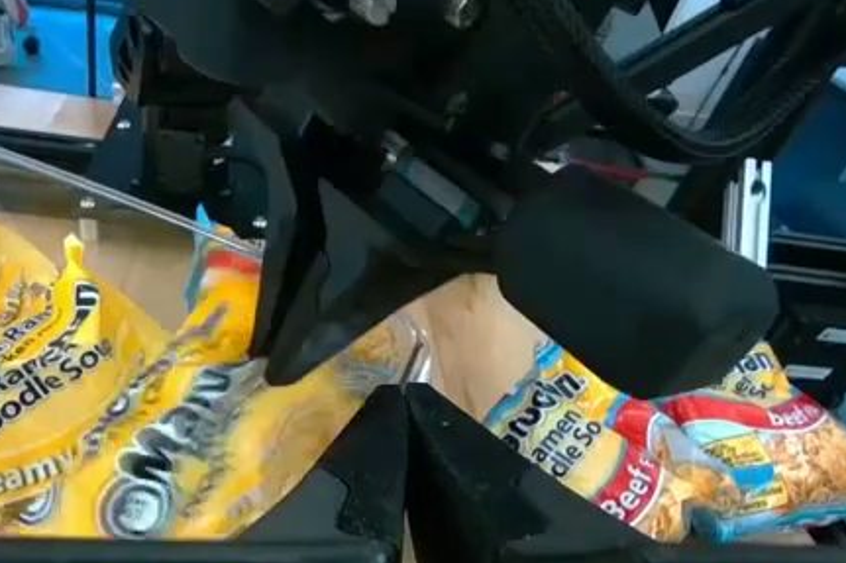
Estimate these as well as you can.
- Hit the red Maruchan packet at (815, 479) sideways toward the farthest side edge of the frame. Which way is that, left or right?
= left
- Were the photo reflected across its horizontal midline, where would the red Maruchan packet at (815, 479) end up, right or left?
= right
